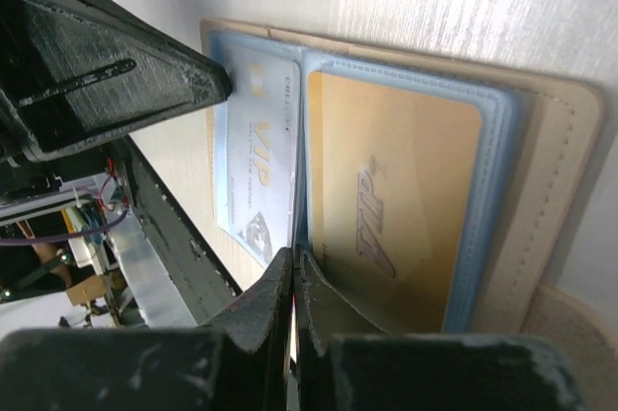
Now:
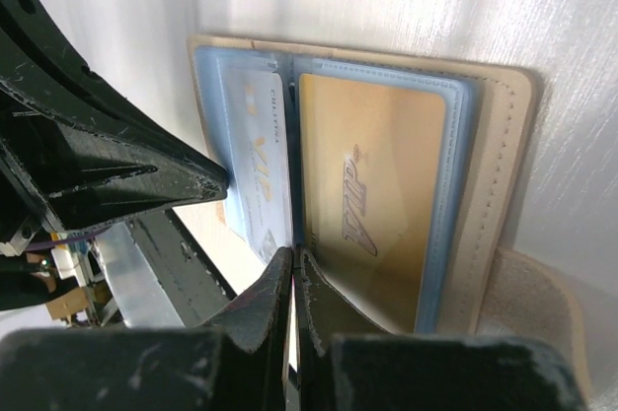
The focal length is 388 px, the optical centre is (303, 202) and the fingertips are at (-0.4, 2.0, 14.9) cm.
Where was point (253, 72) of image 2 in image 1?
[265, 56]
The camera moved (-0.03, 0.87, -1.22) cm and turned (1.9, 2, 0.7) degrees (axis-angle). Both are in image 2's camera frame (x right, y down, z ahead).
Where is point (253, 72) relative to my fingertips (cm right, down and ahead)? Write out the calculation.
Match in image 1: (265, 56)
Lens distortion: small
Without the rotation = (265, 56) rotated by (-1.9, -2, -0.7) degrees = (250, 71)
Disparity in x = 250 - 253 = -3 px, too small to triangulate
Depth by eye: about 14.1 cm
Right of the camera = (x - centre x) * depth / focal length = (253 - 303) * 14.1 / 388 = -1.8 cm
Down from the camera = (y - centre y) * depth / focal length = (72 - 202) * 14.1 / 388 = -4.7 cm
Offset = (right, down, depth) - fingertips = (-1.8, -4.7, 14.1) - (-0.4, 2.0, 14.9) = (-1.4, -6.7, -0.8) cm
Between the fingers? no
